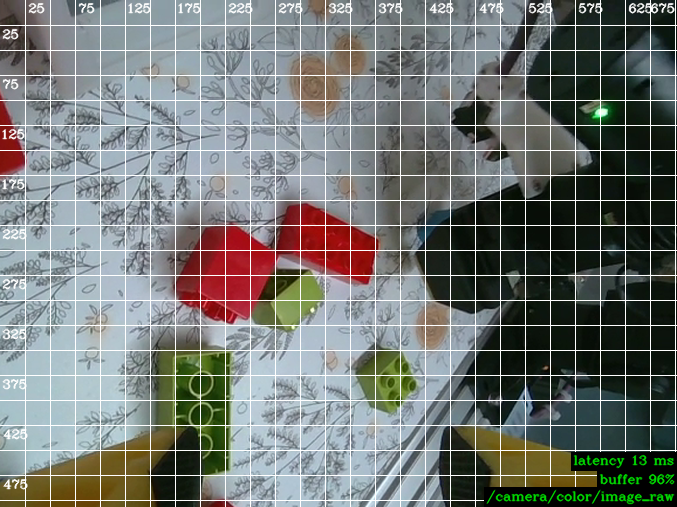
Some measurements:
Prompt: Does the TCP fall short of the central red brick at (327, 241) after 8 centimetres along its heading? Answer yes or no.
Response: yes

